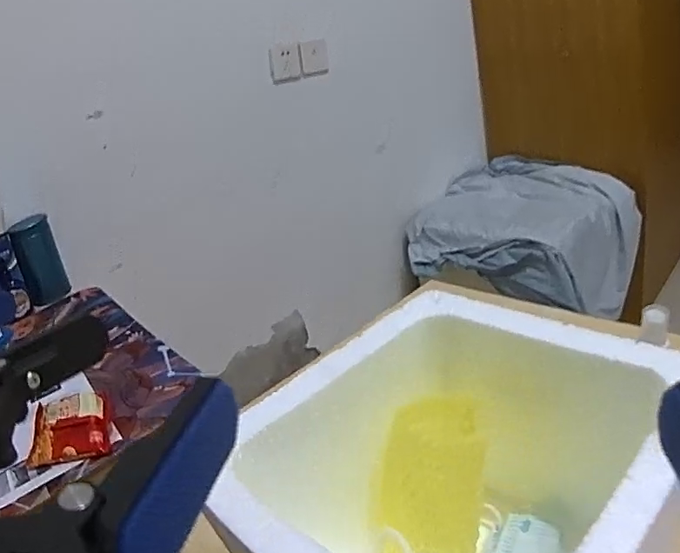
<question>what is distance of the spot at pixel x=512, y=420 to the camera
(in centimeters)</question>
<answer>The spot at pixel x=512, y=420 is at a depth of 27.8 cm.</answer>
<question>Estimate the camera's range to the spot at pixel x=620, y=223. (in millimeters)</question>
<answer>The distance from the camera to the spot at pixel x=620, y=223 is 1420 mm.</answer>
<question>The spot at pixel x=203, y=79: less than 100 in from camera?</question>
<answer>yep</answer>
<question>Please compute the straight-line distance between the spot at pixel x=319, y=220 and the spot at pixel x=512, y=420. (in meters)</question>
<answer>The distance from the spot at pixel x=319, y=220 to the spot at pixel x=512, y=420 is 1.140 m.</answer>
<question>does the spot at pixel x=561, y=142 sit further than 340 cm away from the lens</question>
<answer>nope</answer>
